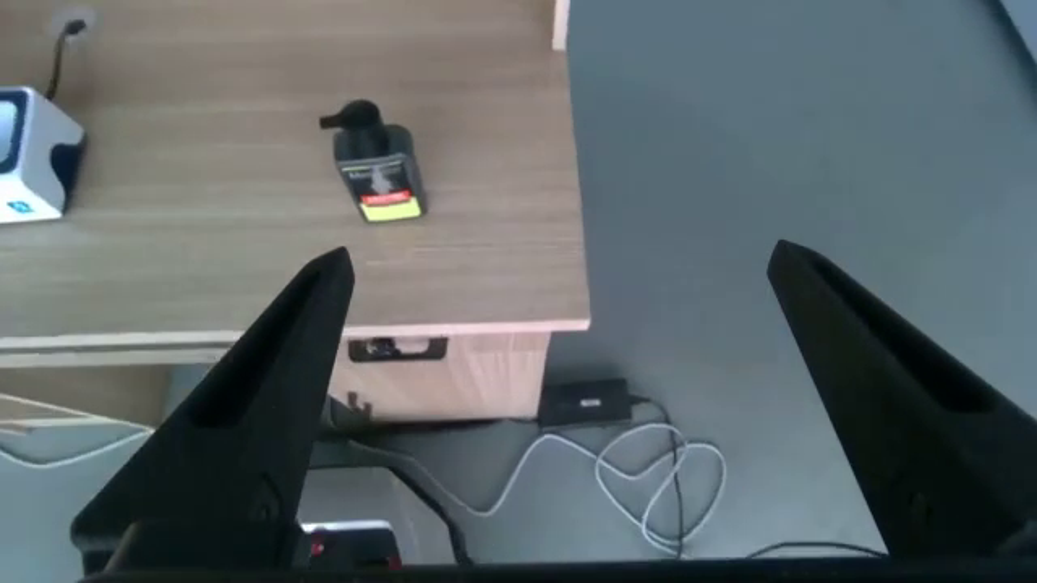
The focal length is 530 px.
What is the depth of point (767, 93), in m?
1.538
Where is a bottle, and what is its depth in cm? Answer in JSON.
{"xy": [376, 162], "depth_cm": 42.8}
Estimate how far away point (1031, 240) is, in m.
1.355
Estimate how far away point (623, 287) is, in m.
1.287
